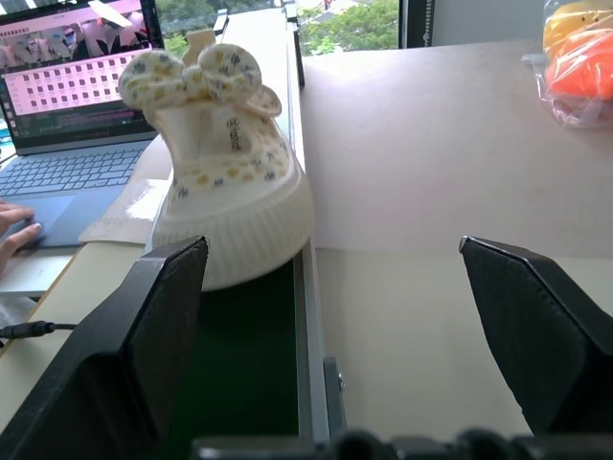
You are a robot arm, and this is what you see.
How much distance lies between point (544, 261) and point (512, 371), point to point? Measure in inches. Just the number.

1.0

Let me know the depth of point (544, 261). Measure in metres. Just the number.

0.077

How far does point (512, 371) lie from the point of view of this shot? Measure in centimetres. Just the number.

8.0

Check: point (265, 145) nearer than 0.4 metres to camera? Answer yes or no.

Yes.

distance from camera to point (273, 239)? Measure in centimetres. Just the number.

16.0

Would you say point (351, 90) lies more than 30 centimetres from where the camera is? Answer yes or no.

Yes.

